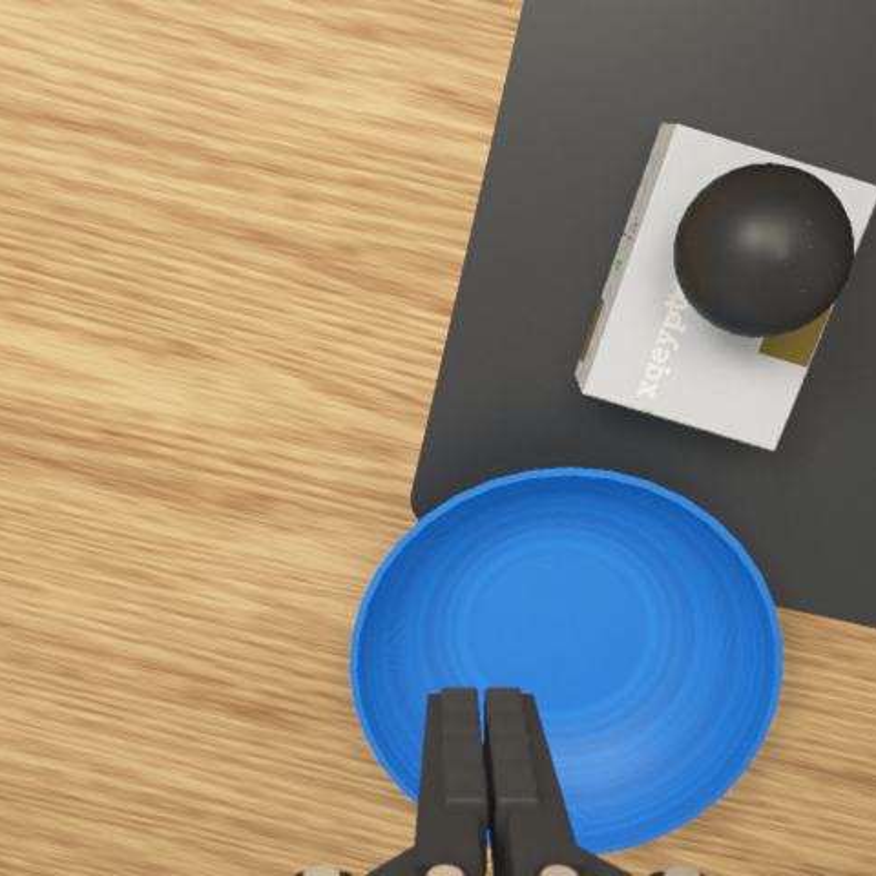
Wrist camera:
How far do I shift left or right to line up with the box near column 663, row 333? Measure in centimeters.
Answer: Right 7.8 centimeters.
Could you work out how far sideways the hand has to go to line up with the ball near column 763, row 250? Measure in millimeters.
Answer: Right 95 millimeters.
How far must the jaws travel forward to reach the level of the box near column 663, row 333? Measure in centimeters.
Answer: 23.3 centimeters.
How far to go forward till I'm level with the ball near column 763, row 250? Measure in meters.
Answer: 0.177 meters.
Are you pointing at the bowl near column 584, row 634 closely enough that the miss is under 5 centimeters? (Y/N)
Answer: N.
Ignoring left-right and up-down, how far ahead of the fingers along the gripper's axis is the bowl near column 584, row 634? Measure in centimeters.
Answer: 26.2 centimeters.
